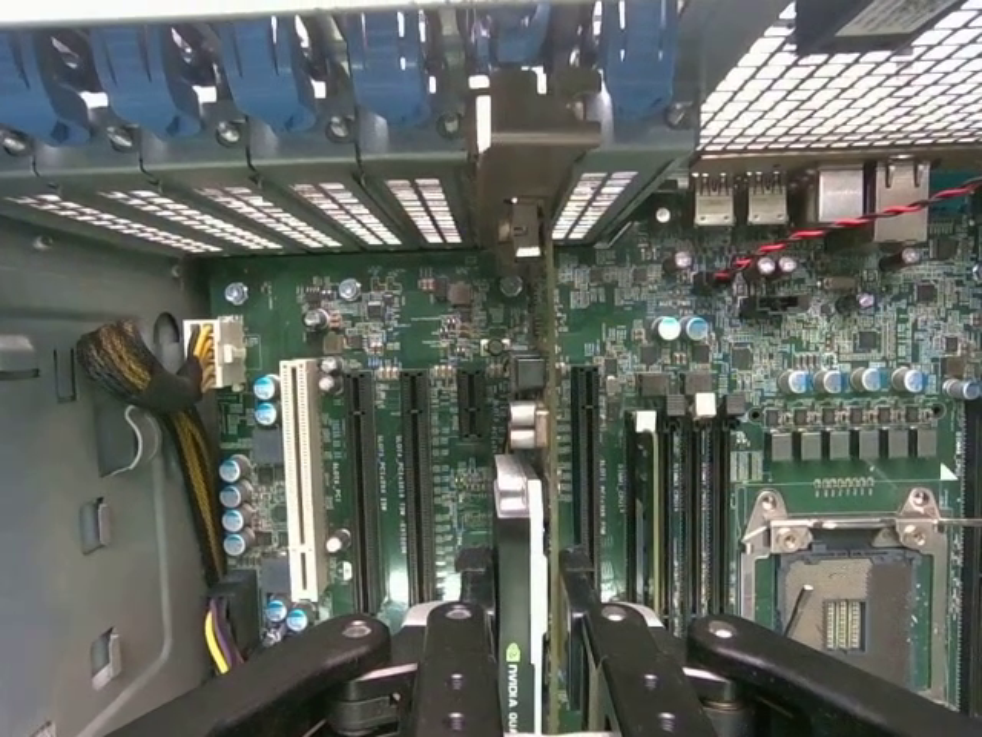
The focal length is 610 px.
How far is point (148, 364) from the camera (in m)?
0.157
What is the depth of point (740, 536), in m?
0.221
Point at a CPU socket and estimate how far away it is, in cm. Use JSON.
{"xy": [837, 602], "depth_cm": 22.1}
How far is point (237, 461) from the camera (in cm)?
21.8
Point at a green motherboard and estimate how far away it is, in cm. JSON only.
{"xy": [415, 330], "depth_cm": 21.9}
